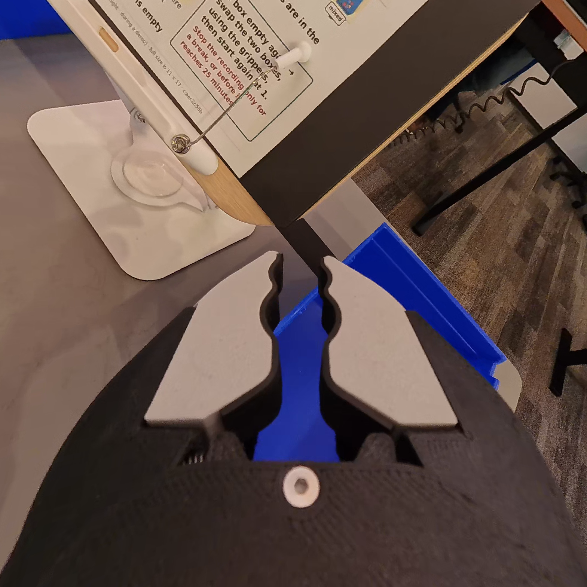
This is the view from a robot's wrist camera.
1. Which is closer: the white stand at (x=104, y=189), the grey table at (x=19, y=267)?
I'd say the grey table.
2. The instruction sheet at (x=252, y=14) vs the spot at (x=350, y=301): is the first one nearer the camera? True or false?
False.
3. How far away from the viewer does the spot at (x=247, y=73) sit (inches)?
Looks like 7.0 inches.
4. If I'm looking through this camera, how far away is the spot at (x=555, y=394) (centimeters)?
I'd say 182.9 centimeters.
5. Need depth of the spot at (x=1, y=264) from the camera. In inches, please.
Depth: 10.6 inches.
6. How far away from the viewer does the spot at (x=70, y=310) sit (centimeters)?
It's 28.0 centimeters away.
